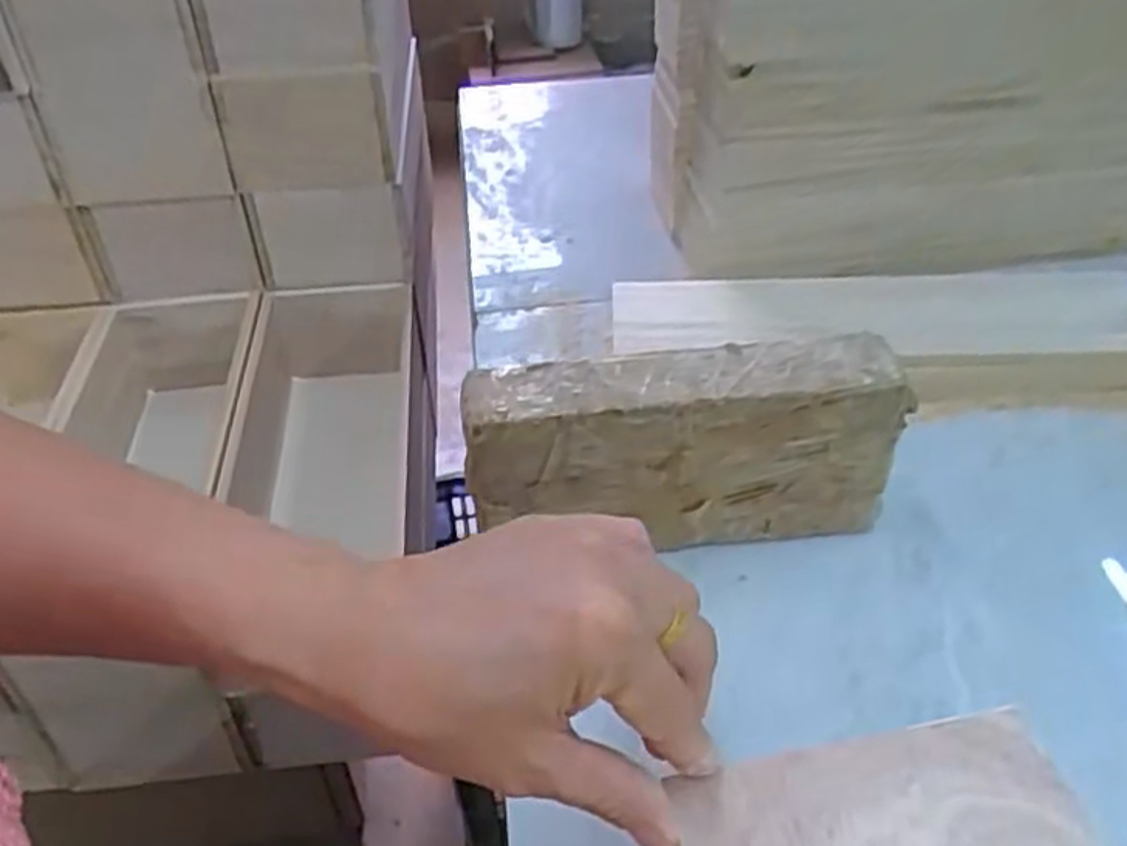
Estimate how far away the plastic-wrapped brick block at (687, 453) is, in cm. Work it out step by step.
Endpoints: (464, 451), (916, 409)
True span ~ 22.6 cm
Apparent span = sqrt((916 - 464)**2 + (451 - 409)**2) = 454 px
Focal length ~ 990 px
Distance = focal length * true span / apparent span = 990 * 22.6 / 454 = 49.3 cm
